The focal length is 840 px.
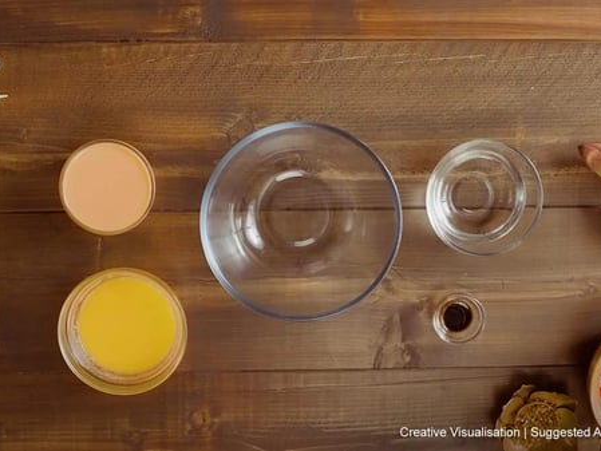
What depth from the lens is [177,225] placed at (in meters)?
1.05

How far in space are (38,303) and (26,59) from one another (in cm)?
31

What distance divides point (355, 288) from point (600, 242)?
31 centimetres

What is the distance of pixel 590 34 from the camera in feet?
3.49

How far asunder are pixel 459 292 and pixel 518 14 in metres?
0.36

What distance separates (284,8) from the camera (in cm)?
105

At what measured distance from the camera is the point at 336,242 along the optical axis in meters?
1.05

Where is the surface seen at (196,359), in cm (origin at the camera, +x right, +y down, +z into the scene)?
(-13, 17, 106)

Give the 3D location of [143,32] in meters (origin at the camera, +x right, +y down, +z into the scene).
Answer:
(-0.20, -0.24, 1.05)

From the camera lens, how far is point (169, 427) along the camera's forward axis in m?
1.06

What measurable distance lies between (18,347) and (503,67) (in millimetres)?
702

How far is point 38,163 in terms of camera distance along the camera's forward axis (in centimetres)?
105

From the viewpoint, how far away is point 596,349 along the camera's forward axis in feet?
3.48

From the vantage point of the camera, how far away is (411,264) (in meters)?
1.06

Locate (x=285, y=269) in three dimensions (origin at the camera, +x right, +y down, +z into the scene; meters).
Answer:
(-0.02, 0.06, 1.05)

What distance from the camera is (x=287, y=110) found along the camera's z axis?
105 cm

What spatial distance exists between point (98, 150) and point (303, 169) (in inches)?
10.0

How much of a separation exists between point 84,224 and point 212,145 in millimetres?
184
